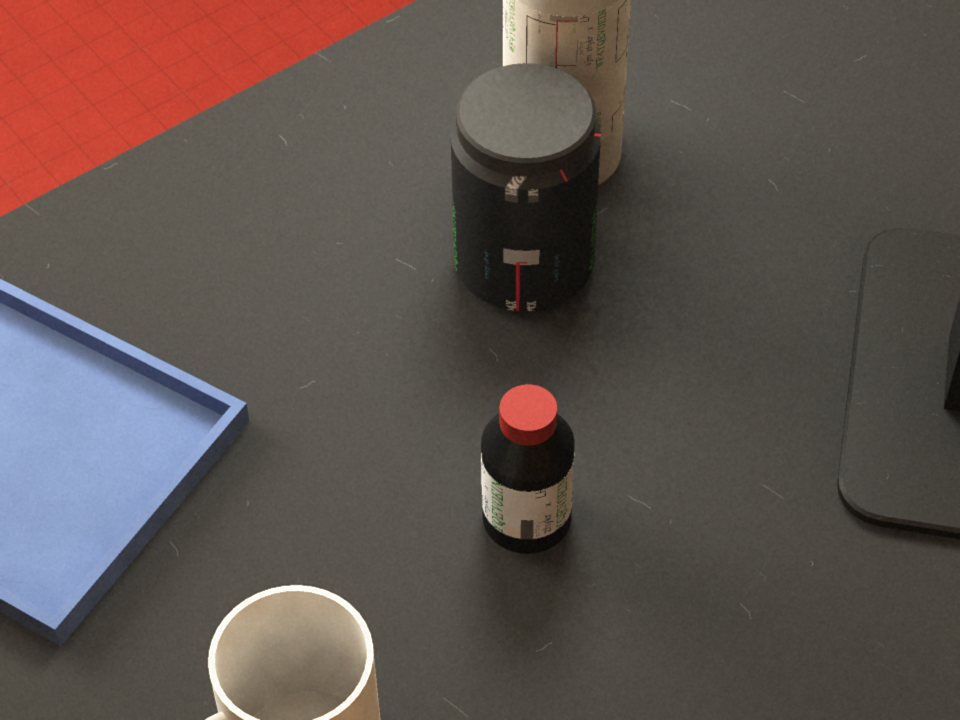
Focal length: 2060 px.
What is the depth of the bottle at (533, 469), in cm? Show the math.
Actual size ≈ 4.9 cm
Endpoints: (481, 469), (573, 469)
Size in the image = 573 − 481 = 92 px
Depth = focal length × actual size ÷ size in the image = 2060 × 4.9 ÷ 92 = 109.7 cm
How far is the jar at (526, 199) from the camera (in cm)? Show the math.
Actual size ≈ 14.9 cm
Endpoints: (526, 63), (526, 310)
Size in the image = 310 − 63 = 247 px
Depth = focal length × actual size ÷ size in the image = 2060 × 14.9 ÷ 247 = 124.3 cm
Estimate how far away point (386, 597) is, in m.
1.124
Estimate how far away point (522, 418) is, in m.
1.071
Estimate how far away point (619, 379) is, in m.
1.215
